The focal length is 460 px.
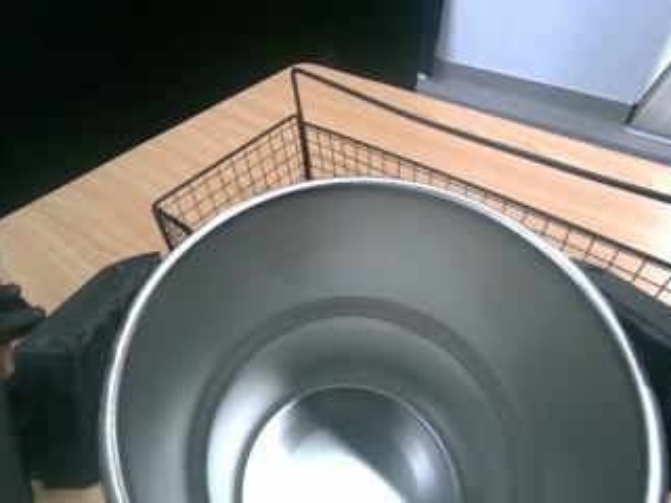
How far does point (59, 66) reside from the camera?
102.0 cm

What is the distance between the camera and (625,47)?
4.843ft

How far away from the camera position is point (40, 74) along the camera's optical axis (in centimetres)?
99.9

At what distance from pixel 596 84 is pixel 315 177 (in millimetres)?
1532

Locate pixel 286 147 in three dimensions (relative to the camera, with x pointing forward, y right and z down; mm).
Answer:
(484, -53, -110)

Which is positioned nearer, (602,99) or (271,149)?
(271,149)

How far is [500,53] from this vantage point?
68.11 inches

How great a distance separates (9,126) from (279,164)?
2.960ft

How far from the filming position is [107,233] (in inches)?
15.91

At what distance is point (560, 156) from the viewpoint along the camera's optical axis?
44.9 cm

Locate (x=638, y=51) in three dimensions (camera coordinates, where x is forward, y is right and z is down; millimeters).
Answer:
(1461, 935, -620)

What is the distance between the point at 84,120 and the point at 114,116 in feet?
0.251

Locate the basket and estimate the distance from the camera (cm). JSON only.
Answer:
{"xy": [263, 166], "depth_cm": 46.1}

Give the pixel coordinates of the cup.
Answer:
[378,346]

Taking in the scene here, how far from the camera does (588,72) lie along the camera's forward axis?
62.24 inches

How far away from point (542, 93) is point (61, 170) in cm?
161.0

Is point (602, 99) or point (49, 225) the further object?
point (602, 99)

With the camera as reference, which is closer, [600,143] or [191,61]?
[191,61]

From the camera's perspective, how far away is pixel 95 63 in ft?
3.520
